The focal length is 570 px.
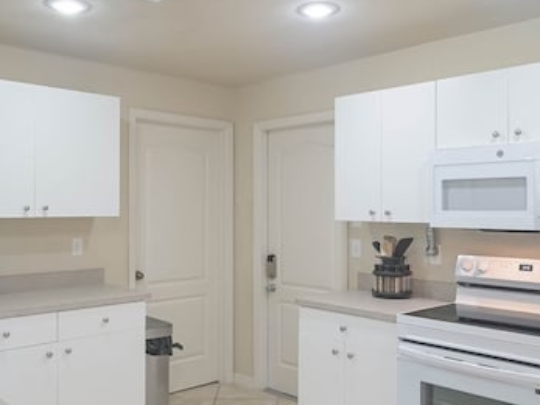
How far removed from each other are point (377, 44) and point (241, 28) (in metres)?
0.86

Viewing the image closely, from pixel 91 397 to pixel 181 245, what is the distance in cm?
148

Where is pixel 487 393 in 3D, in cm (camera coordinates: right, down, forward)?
(97, 85, 256)

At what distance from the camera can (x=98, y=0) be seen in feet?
8.92

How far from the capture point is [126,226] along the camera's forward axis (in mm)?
4083

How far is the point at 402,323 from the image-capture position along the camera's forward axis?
2.87 meters

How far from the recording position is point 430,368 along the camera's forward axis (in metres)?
2.76

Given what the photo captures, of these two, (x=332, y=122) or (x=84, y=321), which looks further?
(x=332, y=122)

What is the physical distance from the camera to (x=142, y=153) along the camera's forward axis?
419 cm

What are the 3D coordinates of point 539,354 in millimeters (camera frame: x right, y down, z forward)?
(1126, 634, 2397)

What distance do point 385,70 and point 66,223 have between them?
2.29 m

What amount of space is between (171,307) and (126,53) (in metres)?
1.90

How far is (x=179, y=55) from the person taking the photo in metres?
3.68

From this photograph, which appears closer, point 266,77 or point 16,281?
point 16,281

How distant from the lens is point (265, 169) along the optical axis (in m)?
4.52

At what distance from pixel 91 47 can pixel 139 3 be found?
902 millimetres

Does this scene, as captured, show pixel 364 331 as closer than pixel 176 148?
Yes

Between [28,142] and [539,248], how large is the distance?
9.31 ft

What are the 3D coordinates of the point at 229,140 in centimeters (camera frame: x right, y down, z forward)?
(-33, -50, 471)

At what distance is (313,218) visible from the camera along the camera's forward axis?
165 inches

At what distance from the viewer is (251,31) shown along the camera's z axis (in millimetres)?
3185
